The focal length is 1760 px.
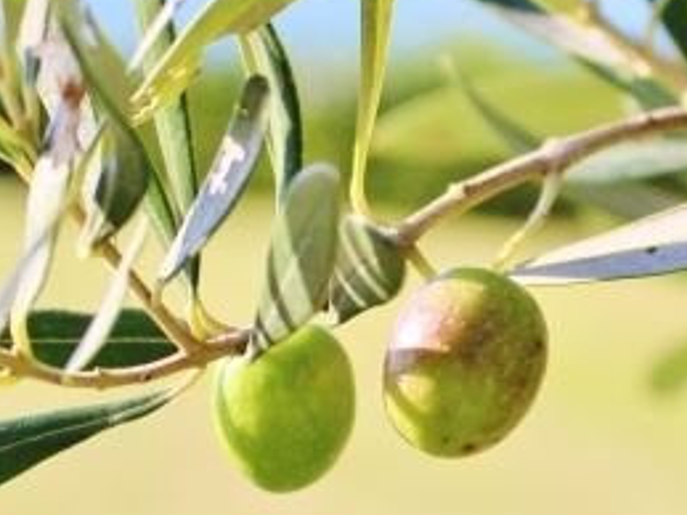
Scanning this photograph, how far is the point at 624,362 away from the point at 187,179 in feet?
21.6

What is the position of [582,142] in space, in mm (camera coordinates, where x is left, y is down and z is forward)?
(-36, -17, 265)

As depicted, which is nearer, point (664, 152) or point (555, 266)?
point (555, 266)

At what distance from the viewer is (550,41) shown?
41cm

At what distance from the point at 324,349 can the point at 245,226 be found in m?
9.92

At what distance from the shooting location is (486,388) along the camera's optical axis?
26cm

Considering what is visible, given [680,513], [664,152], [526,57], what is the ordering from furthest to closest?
[680,513]
[526,57]
[664,152]

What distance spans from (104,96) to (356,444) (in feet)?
17.6

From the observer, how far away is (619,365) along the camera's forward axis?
6.69 m

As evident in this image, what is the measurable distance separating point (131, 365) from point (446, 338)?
58mm

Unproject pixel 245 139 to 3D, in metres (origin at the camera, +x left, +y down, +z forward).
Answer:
(0.01, -0.02, 0.25)

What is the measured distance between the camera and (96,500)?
4.71 metres

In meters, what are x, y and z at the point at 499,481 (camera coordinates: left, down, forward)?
(-0.44, 0.63, 4.91)

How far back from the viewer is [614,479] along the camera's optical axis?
502 cm

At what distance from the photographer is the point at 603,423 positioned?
18.7ft

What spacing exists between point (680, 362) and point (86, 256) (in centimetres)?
58

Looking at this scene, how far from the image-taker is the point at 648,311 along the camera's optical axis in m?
7.78

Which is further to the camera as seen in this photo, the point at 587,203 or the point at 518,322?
the point at 587,203

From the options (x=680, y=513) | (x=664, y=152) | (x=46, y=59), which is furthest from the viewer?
(x=680, y=513)

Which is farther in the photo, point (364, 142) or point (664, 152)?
point (664, 152)

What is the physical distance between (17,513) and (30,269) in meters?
4.44

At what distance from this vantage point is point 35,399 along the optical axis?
4504 millimetres

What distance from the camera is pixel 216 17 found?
239 mm
